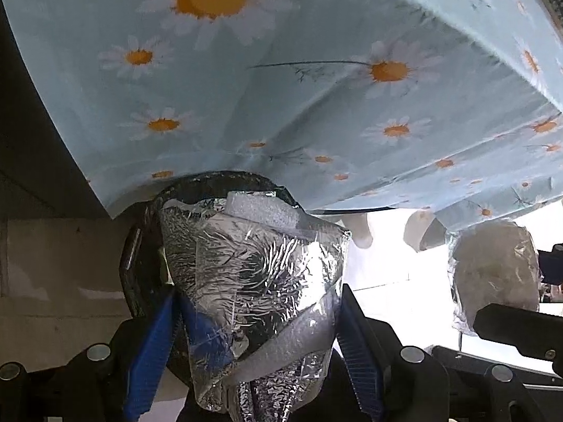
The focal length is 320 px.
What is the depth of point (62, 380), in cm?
6.0
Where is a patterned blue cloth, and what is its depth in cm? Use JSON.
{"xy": [319, 27], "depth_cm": 12.2}
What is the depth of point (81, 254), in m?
0.793
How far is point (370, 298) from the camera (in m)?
1.127
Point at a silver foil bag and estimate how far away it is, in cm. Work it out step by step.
Location: (257, 282)
Opposite edges: (184, 321), (339, 301)
Apparent span = sqrt((339 - 184)**2 + (321 - 301)**2) = 156 px
Real span ~ 5.1 cm
Distance from the camera = focal length * real span / apparent span = 320 * 5.1 / 156 = 10.5 cm
